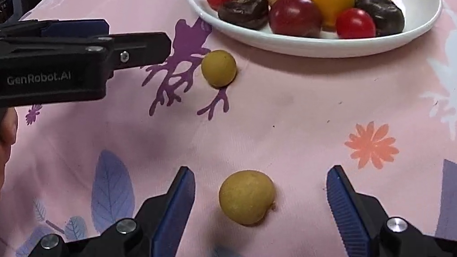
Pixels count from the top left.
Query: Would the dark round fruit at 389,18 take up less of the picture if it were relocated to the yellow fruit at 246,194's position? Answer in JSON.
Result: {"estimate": "no"}
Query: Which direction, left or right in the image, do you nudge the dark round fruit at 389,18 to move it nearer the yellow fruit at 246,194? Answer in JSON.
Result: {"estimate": "left"}
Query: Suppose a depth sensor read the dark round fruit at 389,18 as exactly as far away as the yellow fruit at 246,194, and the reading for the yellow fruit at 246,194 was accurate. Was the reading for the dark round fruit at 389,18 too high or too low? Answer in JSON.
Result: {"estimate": "too low"}
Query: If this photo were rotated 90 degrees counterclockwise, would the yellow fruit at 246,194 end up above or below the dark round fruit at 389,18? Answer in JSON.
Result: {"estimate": "below"}
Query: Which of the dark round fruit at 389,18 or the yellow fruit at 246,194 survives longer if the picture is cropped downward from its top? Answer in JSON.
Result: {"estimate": "the yellow fruit"}
